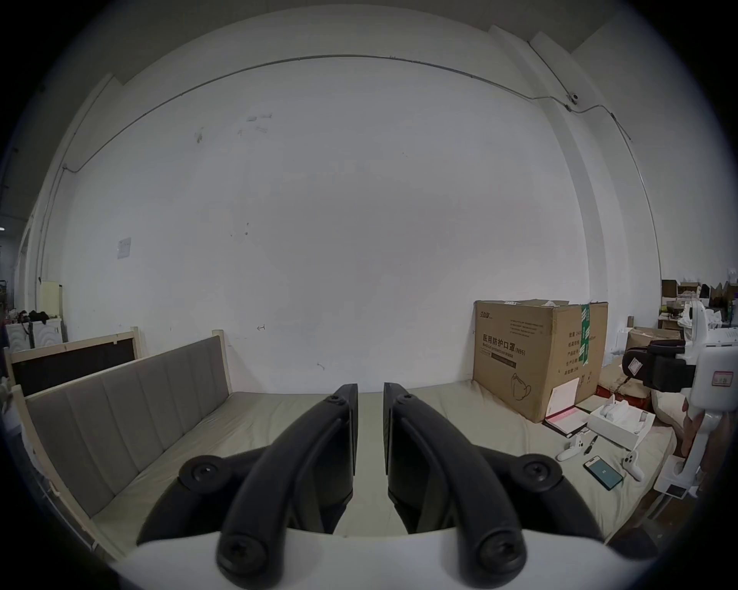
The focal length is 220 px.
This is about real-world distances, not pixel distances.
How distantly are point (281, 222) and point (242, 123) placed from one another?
3.181 feet

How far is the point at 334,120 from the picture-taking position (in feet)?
3.783

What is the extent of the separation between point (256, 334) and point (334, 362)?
468 mm

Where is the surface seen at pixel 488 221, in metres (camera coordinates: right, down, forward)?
(0.782, -0.491, 1.245)

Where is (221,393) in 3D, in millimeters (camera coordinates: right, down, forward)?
(-812, 538, 949)

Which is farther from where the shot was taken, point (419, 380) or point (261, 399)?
point (419, 380)

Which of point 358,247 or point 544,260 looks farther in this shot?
point 544,260

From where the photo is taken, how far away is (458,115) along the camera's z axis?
1.224 metres

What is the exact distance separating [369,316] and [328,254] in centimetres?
40.6

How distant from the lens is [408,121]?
3.914 feet

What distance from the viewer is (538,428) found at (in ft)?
1.958

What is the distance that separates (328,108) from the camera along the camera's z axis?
115.3cm

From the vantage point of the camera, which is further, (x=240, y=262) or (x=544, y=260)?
(x=544, y=260)

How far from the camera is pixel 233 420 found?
2.538ft

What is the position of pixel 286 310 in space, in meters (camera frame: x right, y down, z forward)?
(-0.450, 0.077, 1.135)

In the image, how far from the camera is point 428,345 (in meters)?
1.212

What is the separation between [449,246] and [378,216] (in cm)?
45.2

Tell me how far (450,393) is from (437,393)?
7.5cm

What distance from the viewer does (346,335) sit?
45.94 inches

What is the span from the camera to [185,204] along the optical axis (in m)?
1.062

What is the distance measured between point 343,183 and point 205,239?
91.6 centimetres
